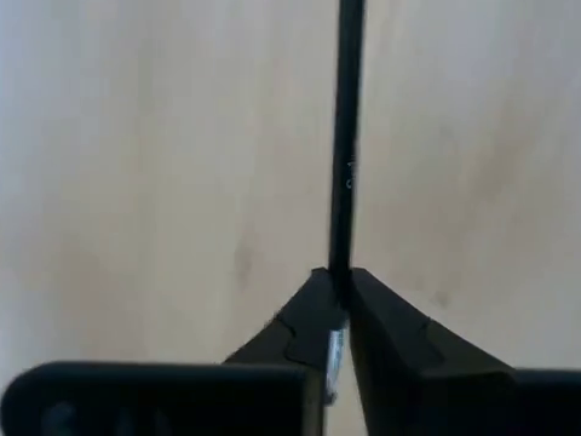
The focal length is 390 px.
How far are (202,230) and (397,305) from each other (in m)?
0.121

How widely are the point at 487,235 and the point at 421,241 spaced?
0.96 inches

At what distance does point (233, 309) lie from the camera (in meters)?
0.188

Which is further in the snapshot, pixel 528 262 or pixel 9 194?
pixel 9 194

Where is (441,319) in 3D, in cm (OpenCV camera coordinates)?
(6.3, 4.2, 16.1)

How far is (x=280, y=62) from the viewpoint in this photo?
0.159m

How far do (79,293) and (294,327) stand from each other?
7.27 inches

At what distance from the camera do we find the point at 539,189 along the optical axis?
0.466 feet

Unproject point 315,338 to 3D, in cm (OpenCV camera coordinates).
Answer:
(0.4, 2.1, 6.7)

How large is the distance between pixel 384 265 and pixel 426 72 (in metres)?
0.077

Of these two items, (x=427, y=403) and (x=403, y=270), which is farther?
(x=403, y=270)

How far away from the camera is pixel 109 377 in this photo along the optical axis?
0.114 feet

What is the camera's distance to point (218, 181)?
17.7 centimetres

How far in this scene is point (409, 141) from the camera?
0.151m

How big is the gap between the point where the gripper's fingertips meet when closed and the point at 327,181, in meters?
0.065

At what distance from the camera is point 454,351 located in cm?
6.3

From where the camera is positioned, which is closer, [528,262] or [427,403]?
[427,403]

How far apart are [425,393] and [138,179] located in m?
0.168

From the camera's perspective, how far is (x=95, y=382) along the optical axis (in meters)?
0.035

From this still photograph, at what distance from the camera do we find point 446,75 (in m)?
0.143

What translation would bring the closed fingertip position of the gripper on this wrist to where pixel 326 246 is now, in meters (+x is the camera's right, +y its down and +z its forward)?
(0.004, -0.008, 0.060)

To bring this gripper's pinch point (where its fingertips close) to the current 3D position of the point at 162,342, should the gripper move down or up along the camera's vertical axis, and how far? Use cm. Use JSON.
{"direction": "down", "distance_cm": 4.5}

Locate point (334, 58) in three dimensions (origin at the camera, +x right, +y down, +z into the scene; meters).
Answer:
(0.017, -0.062, 0.153)

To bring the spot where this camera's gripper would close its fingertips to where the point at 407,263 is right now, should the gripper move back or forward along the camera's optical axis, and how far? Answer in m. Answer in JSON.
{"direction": "forward", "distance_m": 0.052}

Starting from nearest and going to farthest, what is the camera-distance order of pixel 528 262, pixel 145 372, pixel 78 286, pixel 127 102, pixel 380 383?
pixel 145 372 → pixel 380 383 → pixel 528 262 → pixel 127 102 → pixel 78 286

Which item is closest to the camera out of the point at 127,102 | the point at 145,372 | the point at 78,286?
the point at 145,372

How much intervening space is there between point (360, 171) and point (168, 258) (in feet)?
0.334
